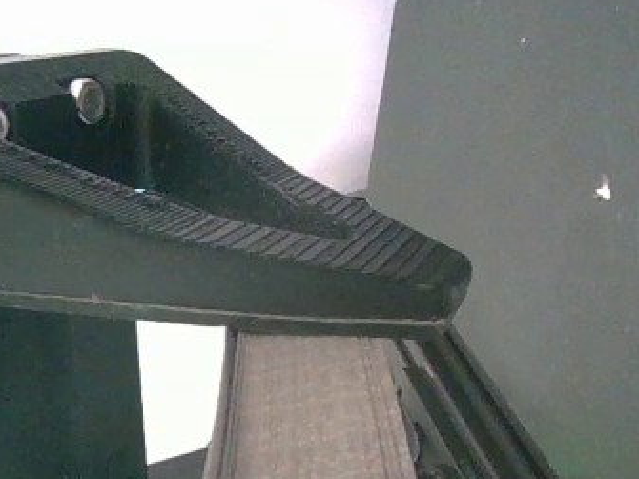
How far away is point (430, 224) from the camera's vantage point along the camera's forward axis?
16.77 inches

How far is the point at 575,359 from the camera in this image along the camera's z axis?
0.941 ft

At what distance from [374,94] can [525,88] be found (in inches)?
10.07

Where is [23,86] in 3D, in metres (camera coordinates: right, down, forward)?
(-0.046, -0.024, 0.118)

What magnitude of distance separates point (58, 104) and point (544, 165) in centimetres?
23.3

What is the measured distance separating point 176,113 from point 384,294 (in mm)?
57

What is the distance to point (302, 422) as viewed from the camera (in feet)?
0.267

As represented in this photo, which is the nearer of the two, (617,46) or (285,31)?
(617,46)

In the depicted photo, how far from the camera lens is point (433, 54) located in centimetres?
42.2

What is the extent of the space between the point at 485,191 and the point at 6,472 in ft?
0.928

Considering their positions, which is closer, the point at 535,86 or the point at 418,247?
the point at 418,247

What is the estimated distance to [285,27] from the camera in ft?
1.760

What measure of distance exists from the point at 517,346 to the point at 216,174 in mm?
234

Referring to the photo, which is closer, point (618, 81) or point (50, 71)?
point (50, 71)

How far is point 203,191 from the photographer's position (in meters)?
0.130

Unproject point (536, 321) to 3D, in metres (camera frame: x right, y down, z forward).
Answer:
(0.092, 0.035, 0.314)

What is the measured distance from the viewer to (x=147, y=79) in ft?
0.448

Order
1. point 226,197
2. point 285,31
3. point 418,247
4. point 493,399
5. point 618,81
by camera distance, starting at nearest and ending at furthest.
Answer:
point 418,247, point 226,197, point 618,81, point 493,399, point 285,31

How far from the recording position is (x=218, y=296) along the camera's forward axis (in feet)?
0.308

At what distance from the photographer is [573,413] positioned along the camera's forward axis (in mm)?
287

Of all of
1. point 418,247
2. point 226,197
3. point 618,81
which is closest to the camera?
point 418,247

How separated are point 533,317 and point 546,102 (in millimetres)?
89

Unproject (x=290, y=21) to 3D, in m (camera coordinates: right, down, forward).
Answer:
(-0.020, -0.150, 0.536)
